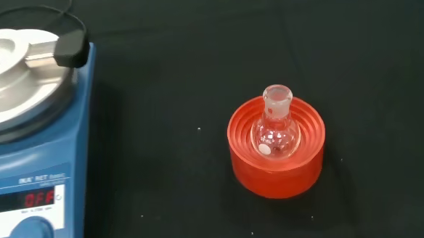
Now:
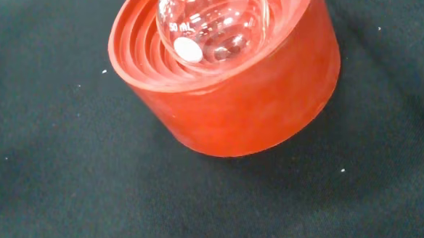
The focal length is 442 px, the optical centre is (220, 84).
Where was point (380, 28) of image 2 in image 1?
[342, 159]
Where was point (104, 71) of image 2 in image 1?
[199, 128]
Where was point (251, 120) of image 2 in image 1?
[281, 186]
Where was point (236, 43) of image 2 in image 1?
[284, 152]
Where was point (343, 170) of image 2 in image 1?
[312, 216]
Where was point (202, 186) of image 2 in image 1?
[248, 206]
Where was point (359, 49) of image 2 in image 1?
[330, 166]
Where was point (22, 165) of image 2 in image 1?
[151, 166]
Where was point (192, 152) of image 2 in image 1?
[245, 189]
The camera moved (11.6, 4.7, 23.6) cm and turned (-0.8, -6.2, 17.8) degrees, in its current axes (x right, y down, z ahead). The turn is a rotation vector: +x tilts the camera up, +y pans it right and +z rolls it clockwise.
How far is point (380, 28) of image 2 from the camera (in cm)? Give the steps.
In image 1: (342, 159)
Lens distortion: small
With the camera's turn undone = (342, 159) rotated by (0.8, 6.2, -17.8) degrees = (411, 106)
Disparity in y = 106 − 28 = 78 px
Pixels from centre = 106 − 84 = 22 px
Depth = (focal length × move down − pixels from centre × move ahead) ÷ disparity = (442 × 4.7 − 22 × 23.6) ÷ 78 = (2077.4 − 519.2) ÷ 78 = 1558.2 ÷ 78 = 20.0 cm
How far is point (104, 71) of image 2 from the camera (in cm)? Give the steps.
In image 1: (199, 128)
Lens distortion: small
With the camera's turn undone = (199, 128) rotated by (0.8, 6.2, -17.8) degrees = (260, 119)
Disparity in x = 260 − 104 = 156 px
Pixels from centre = 260 − 220 = 40 px
Depth = (focal length × move right − pixels from centre × move ahead) ÷ disparity = (442 × 11.6 − 40 × 23.6) ÷ 156 = (5127.2 − 944) ÷ 156 = 4183.2 ÷ 156 = 26.8 cm
